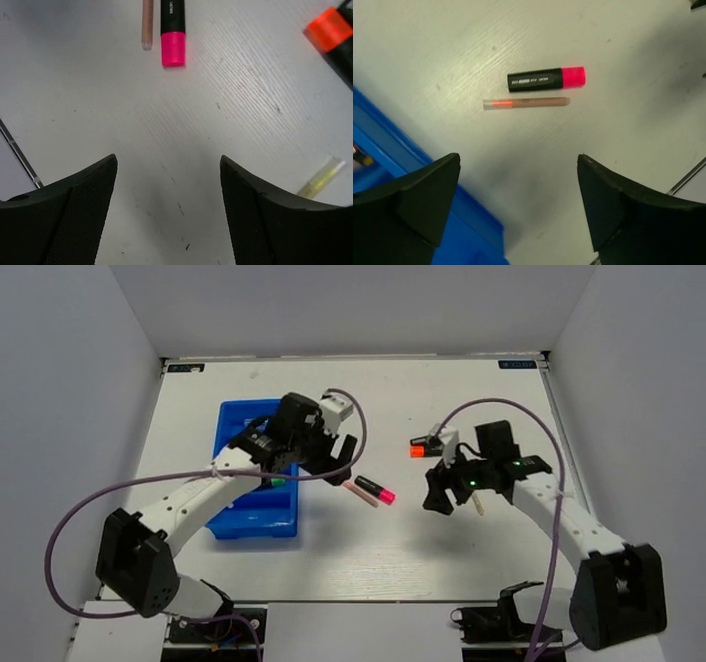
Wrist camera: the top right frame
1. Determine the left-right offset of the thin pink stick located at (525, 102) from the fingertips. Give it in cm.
0.5 right
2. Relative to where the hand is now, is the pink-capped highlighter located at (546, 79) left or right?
right
